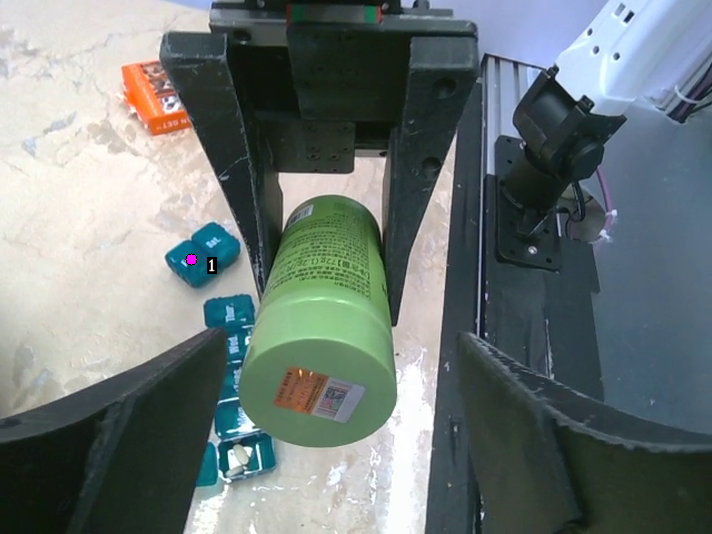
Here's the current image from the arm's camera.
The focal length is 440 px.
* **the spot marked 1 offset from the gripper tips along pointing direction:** 17.9cm.
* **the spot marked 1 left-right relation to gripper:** Left.
